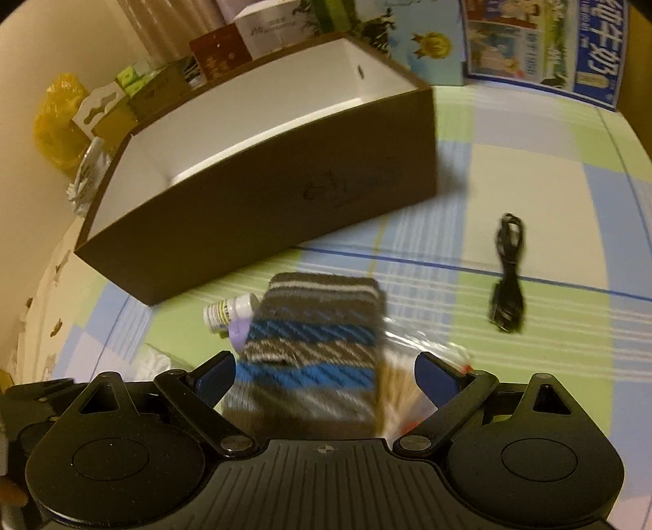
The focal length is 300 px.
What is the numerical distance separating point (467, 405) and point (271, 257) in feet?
0.824

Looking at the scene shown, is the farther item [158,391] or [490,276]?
[490,276]

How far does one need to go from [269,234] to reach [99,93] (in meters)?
1.475

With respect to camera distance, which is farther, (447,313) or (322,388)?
(447,313)

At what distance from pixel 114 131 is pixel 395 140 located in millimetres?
1171

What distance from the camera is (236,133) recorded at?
1.342ft

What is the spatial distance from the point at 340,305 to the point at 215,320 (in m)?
0.112

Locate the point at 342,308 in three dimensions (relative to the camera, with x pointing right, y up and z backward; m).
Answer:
(0.011, -0.018, -0.207)

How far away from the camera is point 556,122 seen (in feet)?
0.935

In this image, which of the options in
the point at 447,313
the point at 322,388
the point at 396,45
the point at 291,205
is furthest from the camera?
the point at 396,45

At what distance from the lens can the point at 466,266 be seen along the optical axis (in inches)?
9.24

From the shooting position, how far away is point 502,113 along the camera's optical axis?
316 mm

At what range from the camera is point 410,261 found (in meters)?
0.253

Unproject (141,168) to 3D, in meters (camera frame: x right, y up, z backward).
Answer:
(-0.270, 0.167, -0.368)

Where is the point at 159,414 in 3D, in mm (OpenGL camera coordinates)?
(-51, -41, -77)

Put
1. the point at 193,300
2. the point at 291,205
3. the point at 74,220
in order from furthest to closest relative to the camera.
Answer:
1. the point at 74,220
2. the point at 193,300
3. the point at 291,205

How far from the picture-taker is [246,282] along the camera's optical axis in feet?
0.955

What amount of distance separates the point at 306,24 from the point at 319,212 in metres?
0.336

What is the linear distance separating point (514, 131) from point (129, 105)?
1.144 m

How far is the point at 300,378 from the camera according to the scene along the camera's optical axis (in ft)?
0.561

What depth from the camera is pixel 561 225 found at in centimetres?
22.2

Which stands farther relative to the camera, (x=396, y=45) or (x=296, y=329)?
(x=396, y=45)

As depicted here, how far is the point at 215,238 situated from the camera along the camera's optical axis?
25.5 cm
